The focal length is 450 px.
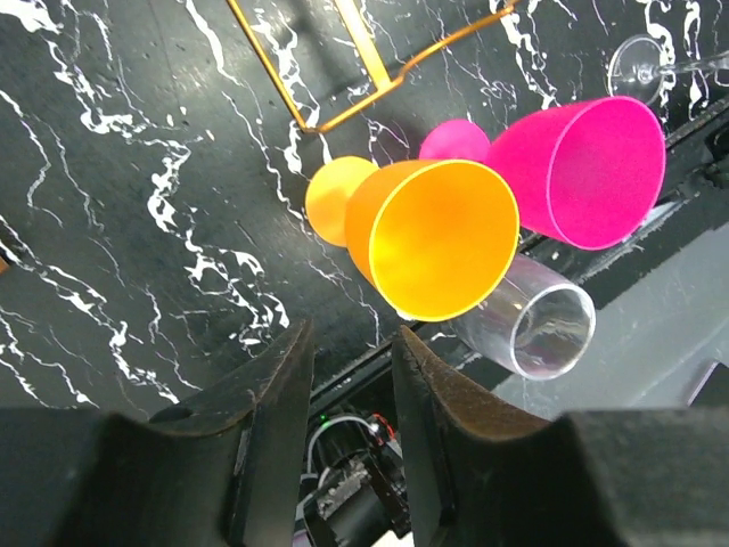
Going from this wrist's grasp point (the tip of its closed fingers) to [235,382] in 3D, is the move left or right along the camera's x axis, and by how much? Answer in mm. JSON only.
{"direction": "left", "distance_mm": 24}

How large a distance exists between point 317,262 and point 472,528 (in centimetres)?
32.5

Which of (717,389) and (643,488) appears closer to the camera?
(643,488)

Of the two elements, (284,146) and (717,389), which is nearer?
(284,146)

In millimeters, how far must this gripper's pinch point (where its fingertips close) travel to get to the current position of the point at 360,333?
263

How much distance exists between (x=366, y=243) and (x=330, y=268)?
173mm

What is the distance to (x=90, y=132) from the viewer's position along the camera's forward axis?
0.301 meters

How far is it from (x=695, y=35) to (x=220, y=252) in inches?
19.74

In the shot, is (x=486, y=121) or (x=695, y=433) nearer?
(x=695, y=433)

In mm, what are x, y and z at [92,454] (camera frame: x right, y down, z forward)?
(-21, 14, 35)

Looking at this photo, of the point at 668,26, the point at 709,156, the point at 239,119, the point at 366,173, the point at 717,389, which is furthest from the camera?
the point at 717,389

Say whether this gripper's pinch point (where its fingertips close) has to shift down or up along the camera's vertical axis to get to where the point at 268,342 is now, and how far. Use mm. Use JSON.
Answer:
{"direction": "down", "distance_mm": 38}

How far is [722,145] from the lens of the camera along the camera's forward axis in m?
0.477

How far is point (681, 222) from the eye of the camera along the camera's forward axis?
19.74 inches

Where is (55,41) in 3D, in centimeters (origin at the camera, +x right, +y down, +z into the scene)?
(-19.2, -15.0, 28.2)

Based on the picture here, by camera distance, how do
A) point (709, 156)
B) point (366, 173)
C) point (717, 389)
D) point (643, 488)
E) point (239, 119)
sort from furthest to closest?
point (717, 389) → point (709, 156) → point (366, 173) → point (239, 119) → point (643, 488)

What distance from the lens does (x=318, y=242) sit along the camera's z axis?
37.4cm

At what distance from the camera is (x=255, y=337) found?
38.0cm

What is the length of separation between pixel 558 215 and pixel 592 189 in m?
0.026

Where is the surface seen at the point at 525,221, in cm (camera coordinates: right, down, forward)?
(10.3, -3.3, 27.2)

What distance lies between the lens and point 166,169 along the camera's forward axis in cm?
32.2

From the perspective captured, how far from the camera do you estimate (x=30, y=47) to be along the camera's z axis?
0.914 ft

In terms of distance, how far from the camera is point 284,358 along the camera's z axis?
0.110 m

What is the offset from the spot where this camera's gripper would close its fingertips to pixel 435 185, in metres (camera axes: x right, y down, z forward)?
(0.047, -0.071, 0.106)

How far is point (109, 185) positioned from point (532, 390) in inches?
18.10

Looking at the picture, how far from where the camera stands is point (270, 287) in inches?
14.63

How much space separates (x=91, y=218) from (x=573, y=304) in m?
0.325
